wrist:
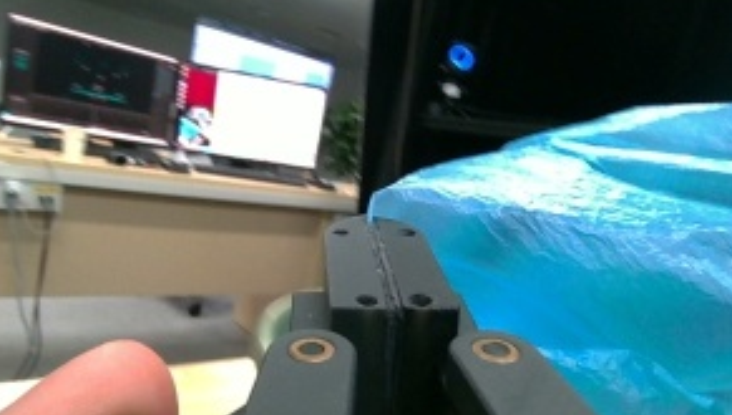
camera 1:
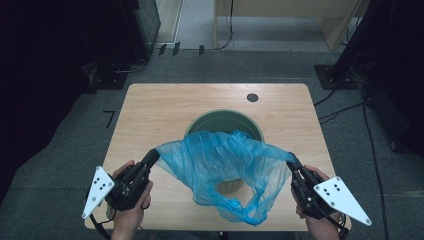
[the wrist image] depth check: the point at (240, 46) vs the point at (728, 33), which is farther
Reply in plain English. That would be the point at (240, 46).
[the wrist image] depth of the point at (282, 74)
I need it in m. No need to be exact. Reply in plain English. Close to 5.7 m.
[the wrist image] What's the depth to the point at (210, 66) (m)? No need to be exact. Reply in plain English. Estimated at 2.2 m.
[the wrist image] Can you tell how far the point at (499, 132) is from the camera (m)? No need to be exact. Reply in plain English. It's 1.5 m away.
